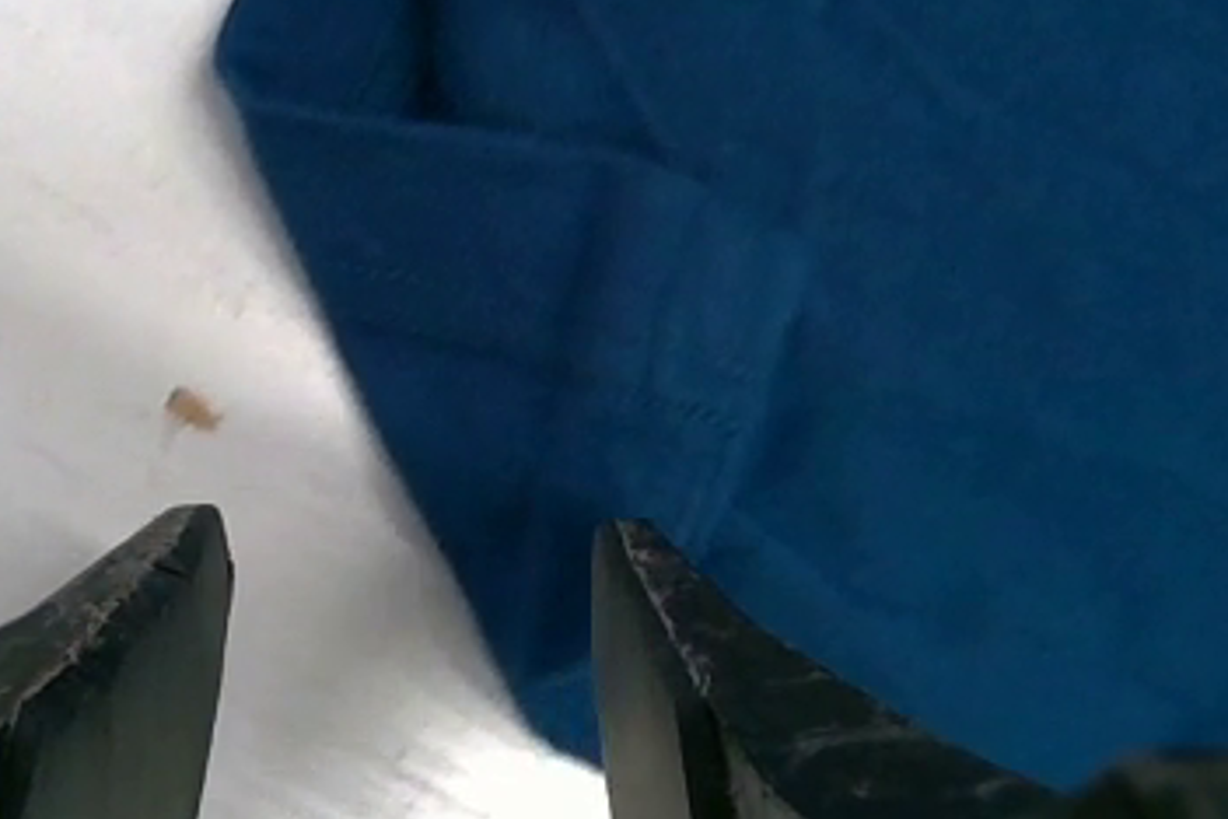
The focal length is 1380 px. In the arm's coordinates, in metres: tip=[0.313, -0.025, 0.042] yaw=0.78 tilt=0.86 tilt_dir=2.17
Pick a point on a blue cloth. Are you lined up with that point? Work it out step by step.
Blue cloth: at (911, 54)
Where the gripper would land if it went straight down: (369, 512)
Gap right in the image ≈ 0.072 m
Gap up in the image ≈ 0.060 m
Image right, in the arm's axes = (cos(yaw), sin(yaw)) = (cos(0.78), sin(0.78)) = (0.711, 0.703)
Image up, in the arm's axes = (-sin(yaw), cos(yaw)) = (-0.703, 0.711)
Move = gap right × image right + gap up × image up = 0.072 × (0.711, 0.703) + 0.060 × (-0.703, 0.711) = (0.009, 0.093) m
Goal = tip + move = (0.313, -0.025) + (0.009, 0.093) = (0.322, 0.068) m
Length of the move = √(0.009² + 0.093²) = 0.093 m
Lined up (within 0.02 m)? 0.093 ≥ 0.02, so no
